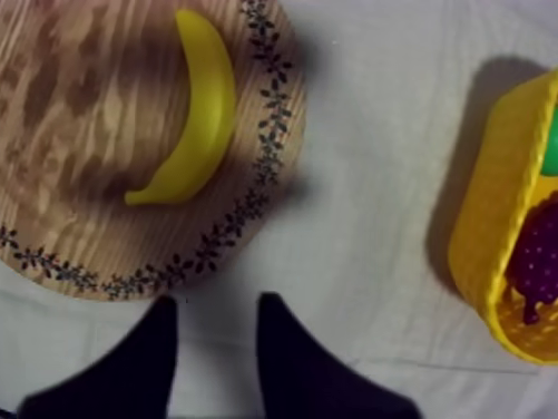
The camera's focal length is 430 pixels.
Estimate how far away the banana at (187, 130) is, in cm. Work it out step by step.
Actual span ≈ 12.7 cm
Opposite edges: (167, 203), (216, 30)
Apparent span = √((216 - 167)² + (203 - 30)²) = 180 px
Depth = focal length × actual span / apparent span = 430 × 12.7 / 180 = 30.3 cm
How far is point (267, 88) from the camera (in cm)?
30.0
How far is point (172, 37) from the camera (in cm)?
30.2
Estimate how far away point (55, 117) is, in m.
0.312
